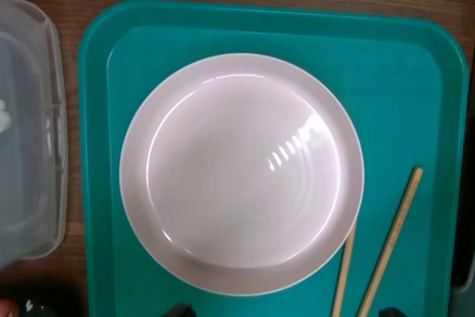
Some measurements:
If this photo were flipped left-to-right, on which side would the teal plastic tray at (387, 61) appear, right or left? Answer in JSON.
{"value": "left"}
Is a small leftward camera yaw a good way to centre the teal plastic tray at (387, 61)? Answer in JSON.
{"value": "no"}
